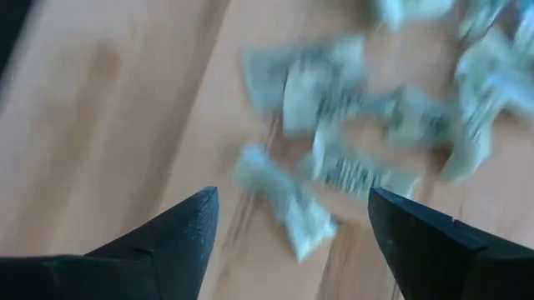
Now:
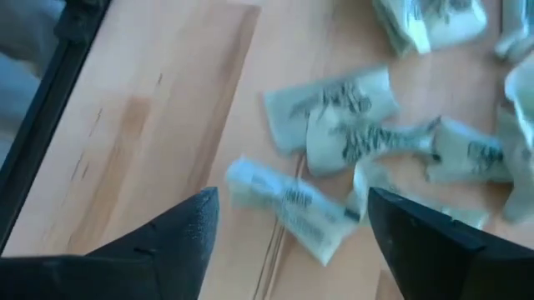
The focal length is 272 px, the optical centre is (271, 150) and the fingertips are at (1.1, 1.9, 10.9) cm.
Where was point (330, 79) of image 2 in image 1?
[308, 43]
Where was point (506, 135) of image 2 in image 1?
[454, 107]
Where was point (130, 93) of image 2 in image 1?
[102, 39]
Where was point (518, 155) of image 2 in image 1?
[460, 125]
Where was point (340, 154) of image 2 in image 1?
[314, 114]
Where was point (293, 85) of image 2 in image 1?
[273, 45]
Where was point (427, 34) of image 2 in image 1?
[400, 9]
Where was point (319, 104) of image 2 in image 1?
[297, 66]
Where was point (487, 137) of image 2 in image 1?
[439, 107]
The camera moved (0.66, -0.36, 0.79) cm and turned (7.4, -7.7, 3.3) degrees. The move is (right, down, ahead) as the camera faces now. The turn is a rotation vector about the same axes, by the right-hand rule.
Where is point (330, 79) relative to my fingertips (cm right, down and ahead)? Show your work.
In image 1: (308, 43)
Lens distortion: small
Corrected for the turn = (308, 43) rotated by (-7.4, 7.7, -3.3) degrees = (339, 77)
Parallax in x = 339 - 330 = 9 px, too small to triangulate
Estimated depth ≈ 13.7 cm
Right of the camera = (x - centre x) × depth / focal length = (330 - 271) × 13.7 / 272 = 3.0 cm
Down from the camera = (y - centre y) × depth / focal length = (79 - 150) × 13.7 / 272 = -3.6 cm
Offset = (right, down, depth) - fingertips = (3.0, -3.6, 13.7) - (1.1, 1.9, 10.9) = (1.9, -5.5, 2.8) cm
Between the fingers? no
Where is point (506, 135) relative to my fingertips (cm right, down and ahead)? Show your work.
In image 1: (454, 107)
Lens distortion: small
Corrected for the turn = (454, 107) rotated by (-7.4, 7.7, -3.3) degrees = (507, 127)
Parallax in y = 127 - 135 = -8 px, too small to triangulate
Estimated depth ≈ 11.8 cm
Right of the camera ≈ 10.4 cm
Down from the camera ≈ -0.7 cm
Offset = (right, down, depth) - fingertips = (10.4, -0.7, 11.8) - (1.1, 1.9, 10.9) = (9.3, -2.6, 0.9) cm
Between the fingers? no
